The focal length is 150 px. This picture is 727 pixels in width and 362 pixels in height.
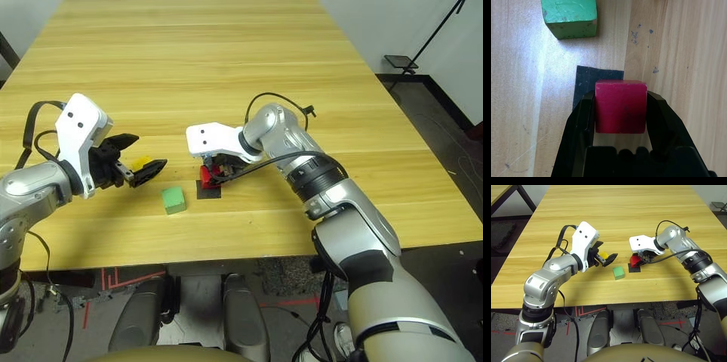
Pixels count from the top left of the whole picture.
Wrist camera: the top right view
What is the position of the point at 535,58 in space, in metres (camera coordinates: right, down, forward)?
(-0.072, -0.030, 0.145)

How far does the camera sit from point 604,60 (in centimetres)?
15.2

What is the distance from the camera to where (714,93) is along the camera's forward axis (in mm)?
165

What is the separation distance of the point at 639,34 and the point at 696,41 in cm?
6.6

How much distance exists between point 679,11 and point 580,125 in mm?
161

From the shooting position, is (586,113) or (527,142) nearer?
(586,113)

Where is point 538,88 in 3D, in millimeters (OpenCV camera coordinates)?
(-69, 0, 147)

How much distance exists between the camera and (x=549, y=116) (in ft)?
0.488

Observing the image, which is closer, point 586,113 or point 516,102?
point 586,113

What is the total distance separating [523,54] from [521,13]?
1.59 inches

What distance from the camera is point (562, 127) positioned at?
15.1 cm

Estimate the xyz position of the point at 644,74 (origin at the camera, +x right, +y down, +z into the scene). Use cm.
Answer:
(4.1, -1.5, 15.6)

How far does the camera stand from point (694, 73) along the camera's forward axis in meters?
0.162

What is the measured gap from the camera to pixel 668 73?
15.9 cm

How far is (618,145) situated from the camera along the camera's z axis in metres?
0.157

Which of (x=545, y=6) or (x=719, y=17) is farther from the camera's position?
(x=719, y=17)

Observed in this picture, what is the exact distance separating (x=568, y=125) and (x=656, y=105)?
2.36 inches

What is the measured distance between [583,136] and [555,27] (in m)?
0.089

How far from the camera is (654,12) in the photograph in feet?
0.508

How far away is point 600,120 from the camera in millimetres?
115

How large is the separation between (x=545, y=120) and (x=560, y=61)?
62 millimetres
